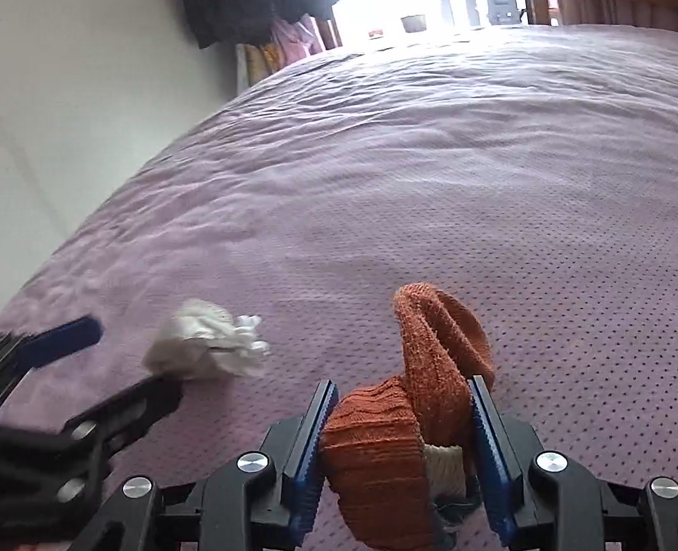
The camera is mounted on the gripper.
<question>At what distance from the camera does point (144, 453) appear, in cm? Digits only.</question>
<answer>17.3</answer>
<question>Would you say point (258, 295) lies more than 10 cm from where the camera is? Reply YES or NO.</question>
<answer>YES</answer>
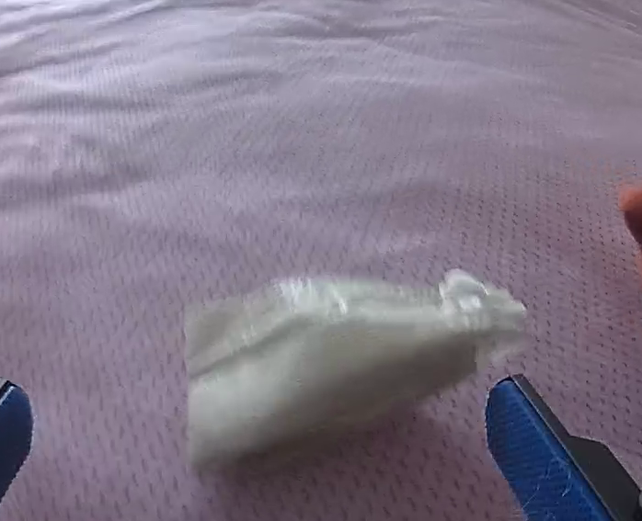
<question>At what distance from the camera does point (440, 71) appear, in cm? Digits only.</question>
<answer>31.8</answer>
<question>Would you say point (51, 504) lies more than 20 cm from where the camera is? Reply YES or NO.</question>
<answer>NO</answer>
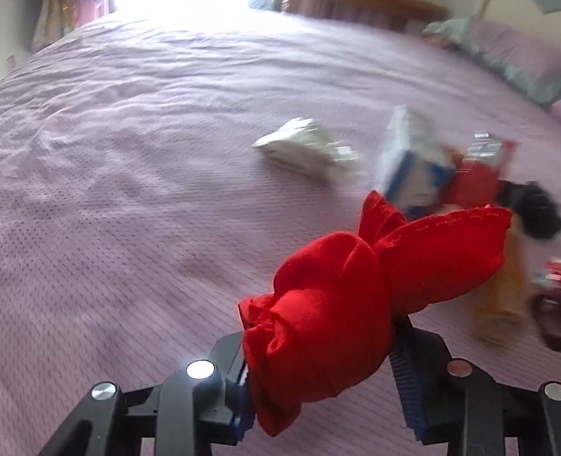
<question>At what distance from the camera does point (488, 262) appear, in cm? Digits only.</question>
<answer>8.0</answer>
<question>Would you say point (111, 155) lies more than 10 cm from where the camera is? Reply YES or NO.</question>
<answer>YES</answer>
